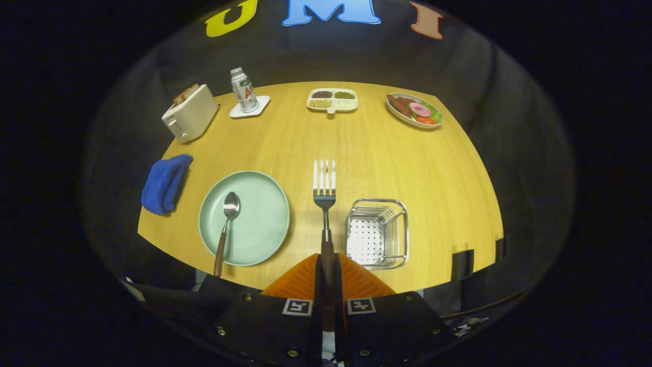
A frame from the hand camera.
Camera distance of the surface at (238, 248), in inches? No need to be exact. Approximately 10 in.
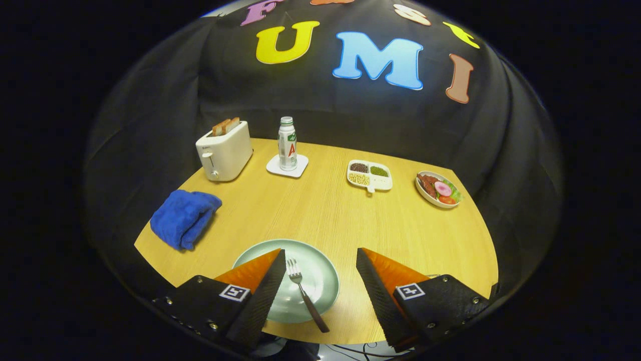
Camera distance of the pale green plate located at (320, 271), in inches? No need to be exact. Approximately 10 in.
